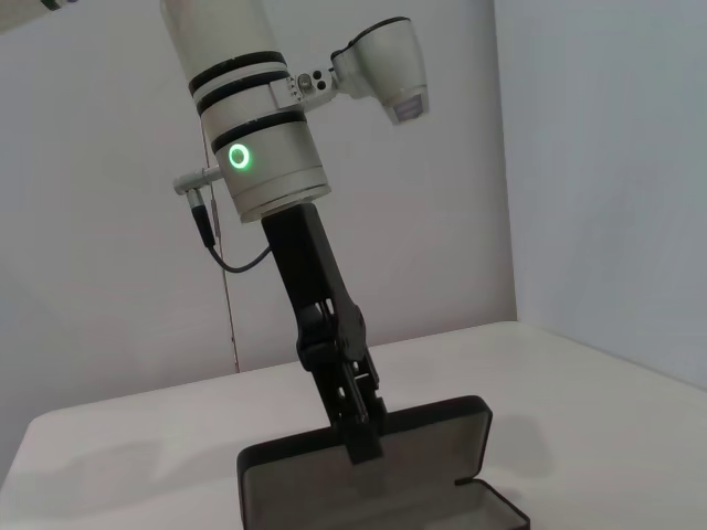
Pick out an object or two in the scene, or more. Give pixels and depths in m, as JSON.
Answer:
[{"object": "case", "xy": [376, 480], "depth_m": 0.408}]

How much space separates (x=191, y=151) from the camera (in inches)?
27.39

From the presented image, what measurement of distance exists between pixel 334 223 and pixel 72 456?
35.8 centimetres

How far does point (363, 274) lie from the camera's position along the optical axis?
30.94 inches

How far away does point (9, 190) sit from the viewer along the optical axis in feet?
2.145

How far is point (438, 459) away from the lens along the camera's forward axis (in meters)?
0.414

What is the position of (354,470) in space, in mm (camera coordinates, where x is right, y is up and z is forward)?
(-4, -121, 397)

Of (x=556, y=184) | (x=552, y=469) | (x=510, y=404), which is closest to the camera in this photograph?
(x=552, y=469)

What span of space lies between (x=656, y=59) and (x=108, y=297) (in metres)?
0.567

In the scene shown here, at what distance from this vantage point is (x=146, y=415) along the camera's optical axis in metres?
0.633

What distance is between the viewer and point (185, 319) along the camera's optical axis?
729mm

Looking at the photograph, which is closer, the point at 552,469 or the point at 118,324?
the point at 552,469

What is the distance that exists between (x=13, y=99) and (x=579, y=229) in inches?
22.50

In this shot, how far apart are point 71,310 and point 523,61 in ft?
1.795

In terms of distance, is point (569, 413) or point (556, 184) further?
point (556, 184)

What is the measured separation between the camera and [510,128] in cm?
77.8

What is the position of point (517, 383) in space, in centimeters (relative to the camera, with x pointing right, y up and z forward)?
(14.9, -11.1, 63.7)

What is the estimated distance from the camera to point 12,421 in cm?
69.6
